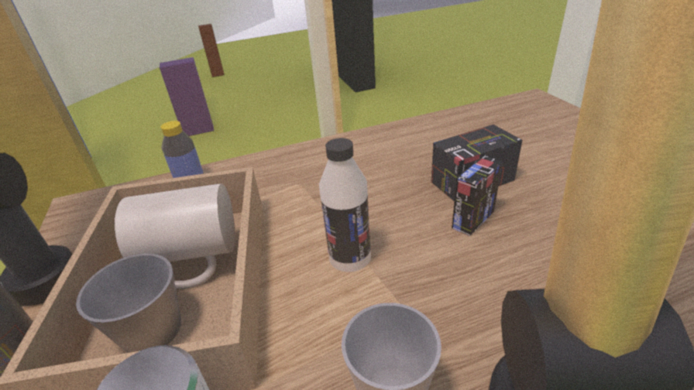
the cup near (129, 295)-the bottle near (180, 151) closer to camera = cup
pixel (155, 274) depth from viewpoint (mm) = 459
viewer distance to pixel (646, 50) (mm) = 176
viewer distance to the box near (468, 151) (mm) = 588
